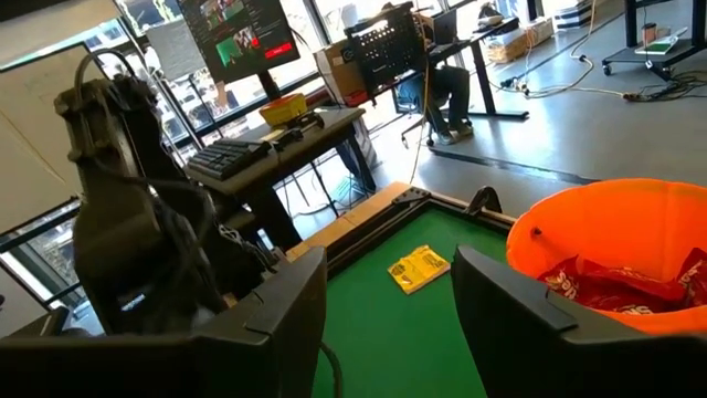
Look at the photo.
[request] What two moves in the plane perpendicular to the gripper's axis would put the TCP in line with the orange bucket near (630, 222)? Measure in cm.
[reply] Right: 26.1cm, down: 9.2cm.
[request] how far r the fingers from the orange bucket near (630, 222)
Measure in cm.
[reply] Roughly 35.9cm.
